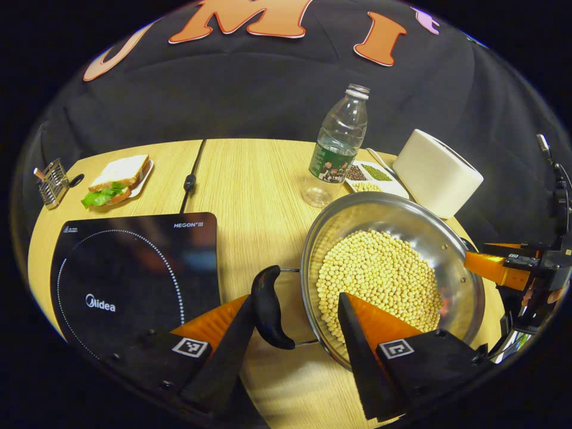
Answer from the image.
Operator: If you measured from the camera, how much farther would the spot at (212,89) be than the spot at (408,248)?
Robot: 12.9 centimetres
Operator: Find the distance between the desk at (260,179) and the camera.
Robot: 35.9 centimetres
Operator: The spot at (335,225) farther than the spot at (241,308) by?
Robot: 9.8 centimetres
Operator: Would you say the spot at (421,318) is behind the spot at (362,350), depth-wise, from the camera's view? Answer yes or no.
Robot: yes
Operator: Need depth of the spot at (234,98) from the camera.
Robot: 41.1 centimetres
Operator: What is the Euclidean distance between the spot at (335,225) and the desk at (260,179)?
Robot: 20.2 centimetres
